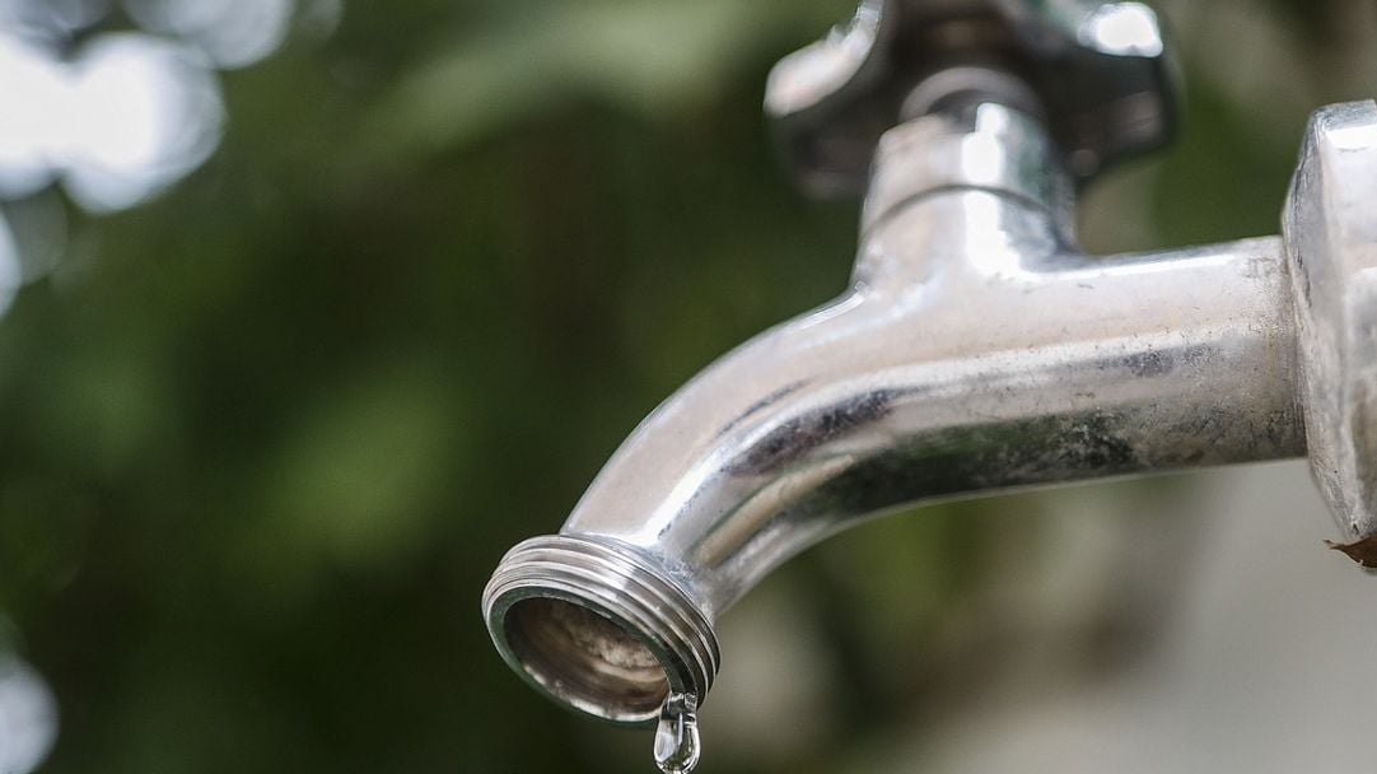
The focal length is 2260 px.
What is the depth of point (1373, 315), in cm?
23.3
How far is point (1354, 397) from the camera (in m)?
0.236
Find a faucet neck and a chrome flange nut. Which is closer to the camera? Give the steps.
Faucet neck: at (970, 163), depth ≈ 30.2 cm
Chrome flange nut: at (1353, 318), depth ≈ 23.4 cm
Comparison: 23.4 < 30.2
Answer: chrome flange nut
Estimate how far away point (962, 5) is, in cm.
31.5
